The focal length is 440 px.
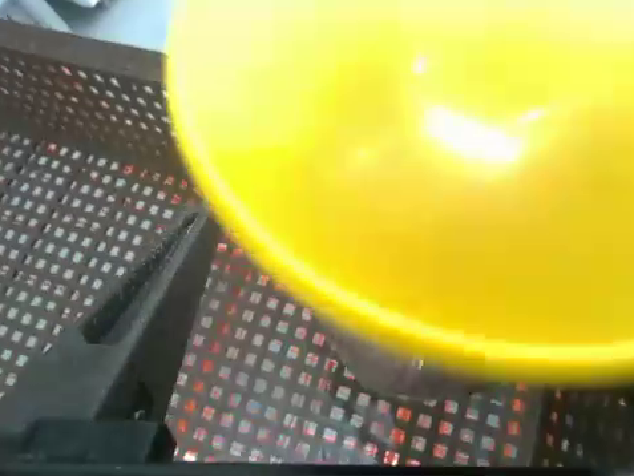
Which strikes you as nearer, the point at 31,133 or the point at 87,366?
the point at 87,366

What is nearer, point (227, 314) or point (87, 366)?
point (87, 366)

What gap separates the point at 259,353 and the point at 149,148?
15.6 centimetres

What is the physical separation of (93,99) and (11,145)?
11.0cm

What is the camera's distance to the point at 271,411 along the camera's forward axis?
0.24m

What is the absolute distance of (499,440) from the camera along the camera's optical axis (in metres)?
0.21

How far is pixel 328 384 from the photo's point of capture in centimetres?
23.9

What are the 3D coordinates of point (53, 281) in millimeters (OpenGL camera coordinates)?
(-168, -28, -293)

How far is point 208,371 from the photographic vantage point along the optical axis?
25.5 cm

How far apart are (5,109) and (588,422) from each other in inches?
16.07

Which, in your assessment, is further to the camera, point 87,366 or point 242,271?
point 242,271

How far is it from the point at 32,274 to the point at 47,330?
0.04m

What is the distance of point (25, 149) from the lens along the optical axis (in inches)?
13.32

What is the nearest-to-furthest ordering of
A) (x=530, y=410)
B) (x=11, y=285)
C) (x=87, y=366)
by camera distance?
(x=87, y=366) < (x=530, y=410) < (x=11, y=285)

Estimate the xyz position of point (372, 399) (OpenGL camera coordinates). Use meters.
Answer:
(0.031, -0.088, -0.232)

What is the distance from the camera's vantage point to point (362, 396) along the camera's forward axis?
0.23m

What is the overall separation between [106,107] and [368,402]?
9.37 inches

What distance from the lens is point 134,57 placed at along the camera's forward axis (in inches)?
9.88

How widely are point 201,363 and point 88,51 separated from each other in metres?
0.19

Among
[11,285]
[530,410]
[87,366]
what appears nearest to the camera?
[87,366]

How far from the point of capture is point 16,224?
315 millimetres

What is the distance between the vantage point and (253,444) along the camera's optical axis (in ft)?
0.77

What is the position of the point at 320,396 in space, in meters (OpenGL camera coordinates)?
(0.003, -0.087, -0.238)
